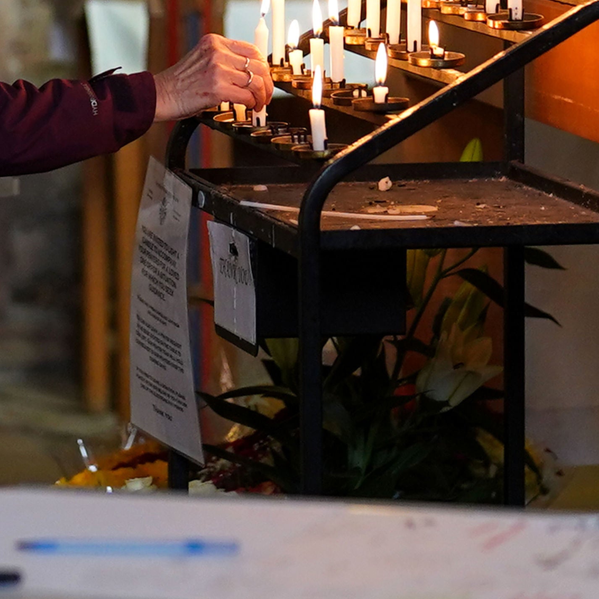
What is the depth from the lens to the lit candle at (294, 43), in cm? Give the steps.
Edge pixels: (292, 20), (298, 75)
Actual size parallel to the image plane ≈ 6.3 cm
Apparent size = √((298 - 292)² + (75 - 20)²) = 55 px
Focal length ≈ 4000 px
Depth = focal length · actual size / apparent size = 4000 · 6.3 / 55 = 458.2 cm
